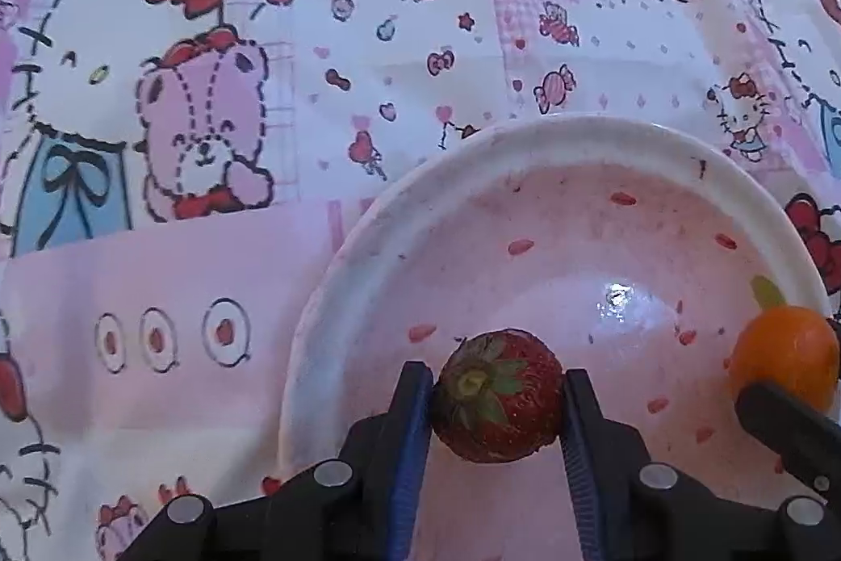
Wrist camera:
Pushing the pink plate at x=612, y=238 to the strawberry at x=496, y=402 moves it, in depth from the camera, closer
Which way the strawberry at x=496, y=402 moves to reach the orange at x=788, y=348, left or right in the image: right.
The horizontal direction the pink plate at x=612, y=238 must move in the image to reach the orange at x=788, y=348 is right.
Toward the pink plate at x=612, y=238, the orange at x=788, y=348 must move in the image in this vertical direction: up.
